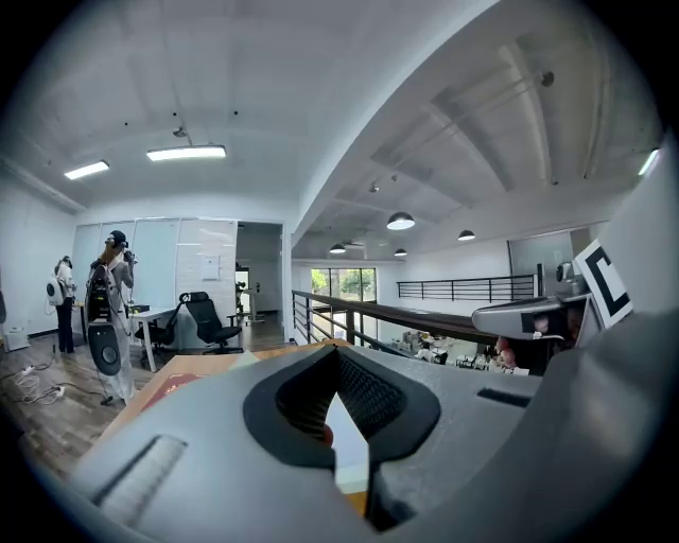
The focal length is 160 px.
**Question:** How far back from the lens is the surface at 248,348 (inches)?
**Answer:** Close to 99.0 inches.

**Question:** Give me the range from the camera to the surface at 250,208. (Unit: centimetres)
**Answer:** It's 276.9 centimetres away.

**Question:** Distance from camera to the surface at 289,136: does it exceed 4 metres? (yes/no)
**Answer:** No

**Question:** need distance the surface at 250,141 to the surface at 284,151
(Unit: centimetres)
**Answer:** That's roughly 62.9 centimetres.

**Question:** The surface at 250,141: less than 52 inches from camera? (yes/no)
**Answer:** No

